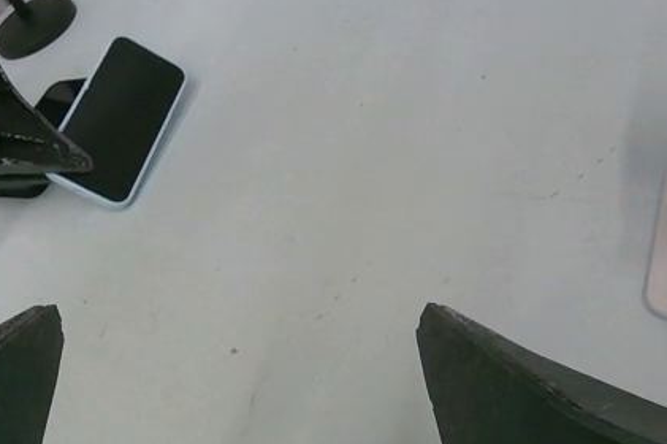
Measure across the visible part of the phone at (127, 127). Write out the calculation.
Actual span ≈ 8.1 cm
Opposite edges: (74, 101), (157, 142)
Span in the image = √((157 − 74)² + (142 − 101)²) = 93 px
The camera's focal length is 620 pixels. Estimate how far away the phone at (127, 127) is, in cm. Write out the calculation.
Depth = focal length × actual span ÷ span in the image = 620 × 8.1 ÷ 93 = 54.0 cm
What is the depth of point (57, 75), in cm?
68.0
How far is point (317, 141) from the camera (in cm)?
46.7
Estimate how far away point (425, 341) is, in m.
0.15
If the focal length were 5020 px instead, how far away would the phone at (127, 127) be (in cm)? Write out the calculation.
Depth = focal length × actual span ÷ span in the image = 5020 × 8.1 ÷ 93 = 437.2 cm
